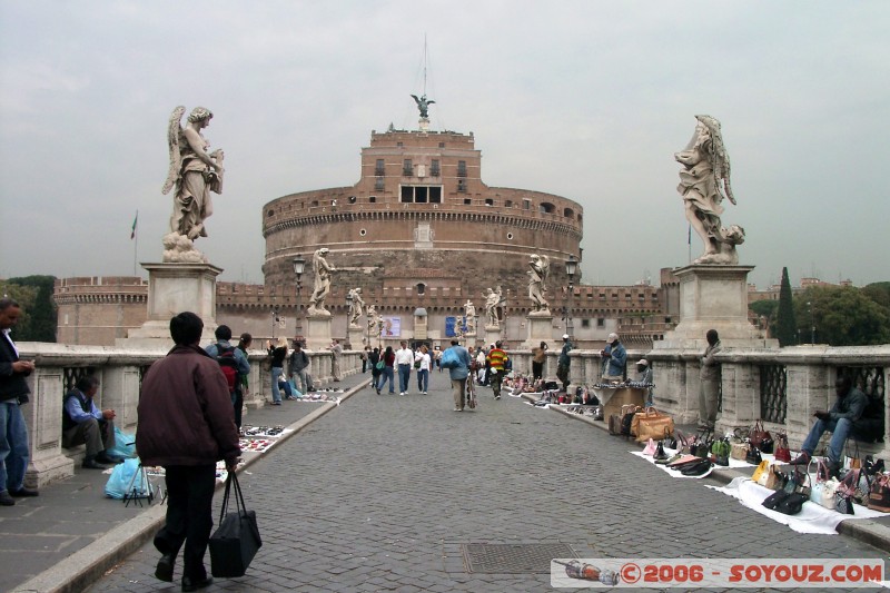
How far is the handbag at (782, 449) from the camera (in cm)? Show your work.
Endpoints: (783, 433), (783, 462)
True span ≈ 26.0 cm
Span in the image = 462 − 433 = 29 px
Focal length ≈ 860 px
Distance = focal length × true span ÷ span in the image = 860 × 26.0 ÷ 29 = 771.0 cm
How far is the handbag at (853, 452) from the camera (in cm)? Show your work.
Endpoints: (853, 439), (851, 468)
True span ≈ 22.2 cm
Span in the image = √((853 − 851)² + (468 − 439)²) = 29 px
Distance = focal length × true span ÷ span in the image = 860 × 22.2 ÷ 29 = 658.3 cm
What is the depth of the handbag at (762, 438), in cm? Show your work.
Endpoints: (753, 425), (772, 452)
True span ≈ 31.5 cm
Span in the image = √((772 − 753)² + (452 − 425)²) = 33 px
Distance = focal length × true span ÷ span in the image = 860 × 31.5 ÷ 33 = 820.9 cm
